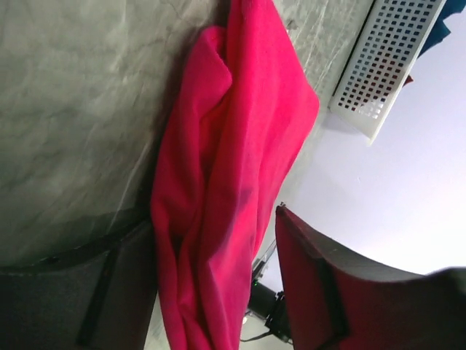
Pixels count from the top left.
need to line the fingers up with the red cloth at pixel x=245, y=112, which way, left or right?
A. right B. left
A
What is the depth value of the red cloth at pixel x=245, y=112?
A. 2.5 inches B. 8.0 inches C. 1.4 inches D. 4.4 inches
D
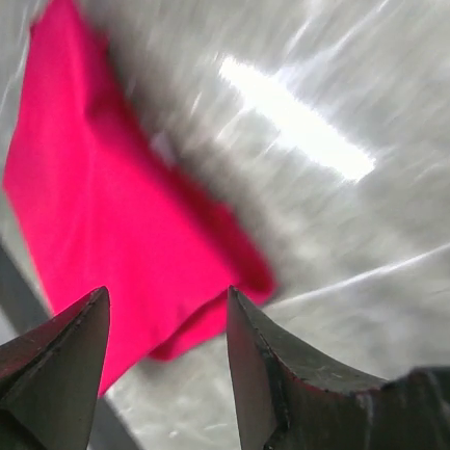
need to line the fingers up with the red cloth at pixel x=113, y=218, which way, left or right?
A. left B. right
A
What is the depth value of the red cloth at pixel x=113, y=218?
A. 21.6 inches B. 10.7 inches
B
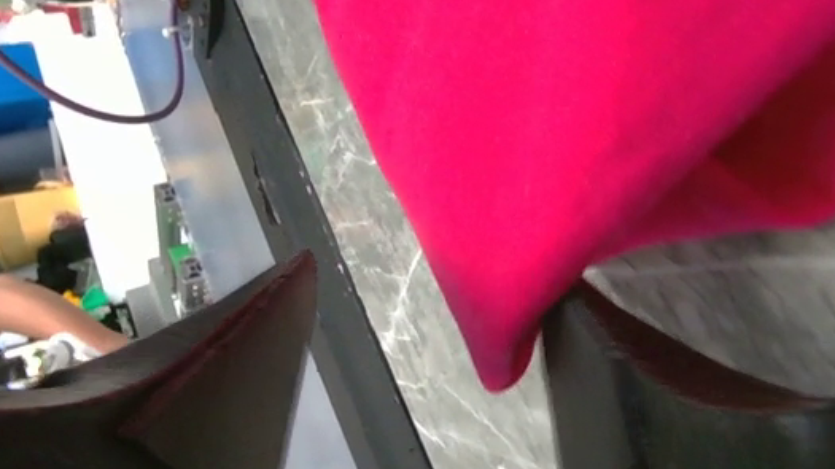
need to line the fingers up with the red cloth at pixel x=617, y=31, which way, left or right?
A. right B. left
A
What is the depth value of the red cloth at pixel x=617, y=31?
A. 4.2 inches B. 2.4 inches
A
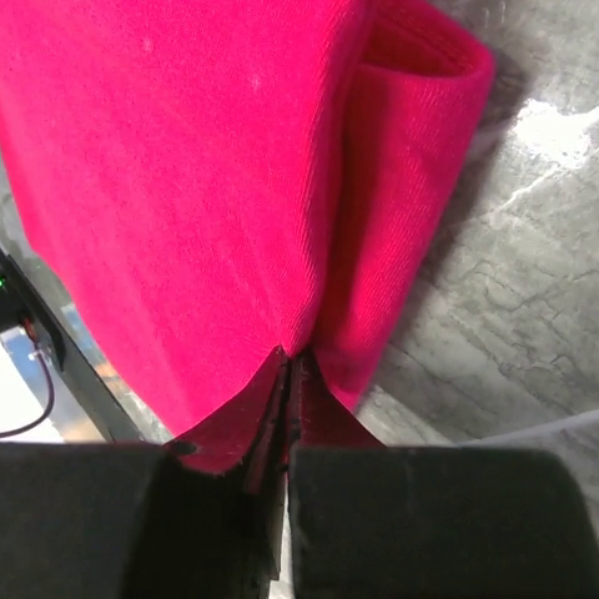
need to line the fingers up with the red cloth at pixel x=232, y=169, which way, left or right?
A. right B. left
B
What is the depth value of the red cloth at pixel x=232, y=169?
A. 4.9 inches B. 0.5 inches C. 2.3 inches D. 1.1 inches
A
